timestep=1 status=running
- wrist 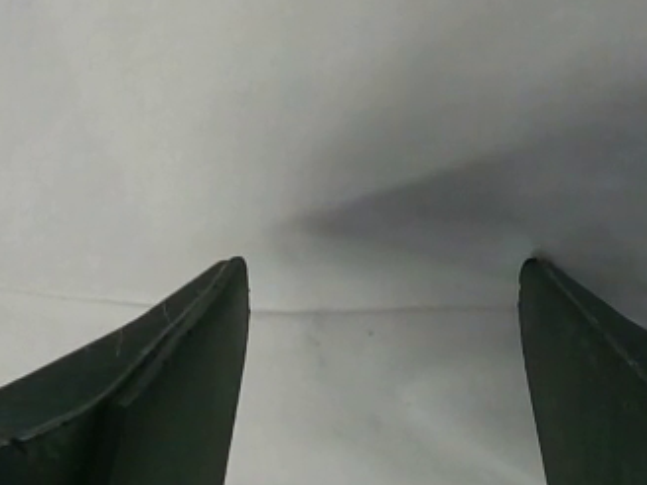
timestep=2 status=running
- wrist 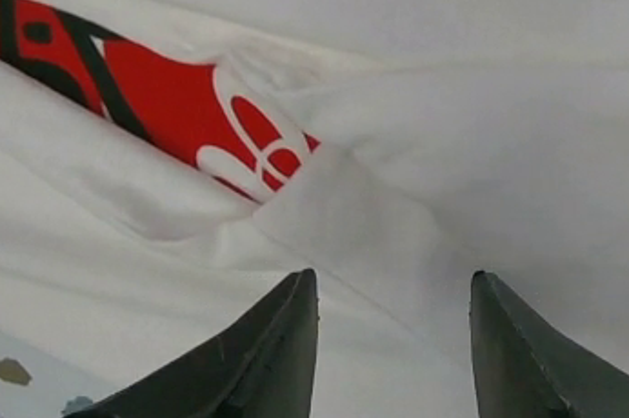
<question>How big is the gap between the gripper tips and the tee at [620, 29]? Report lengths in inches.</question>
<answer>3.1 inches.</answer>
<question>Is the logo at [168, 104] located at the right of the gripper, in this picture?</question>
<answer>No.</answer>
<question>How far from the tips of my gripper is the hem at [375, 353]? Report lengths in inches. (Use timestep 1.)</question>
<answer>1.4 inches.</answer>
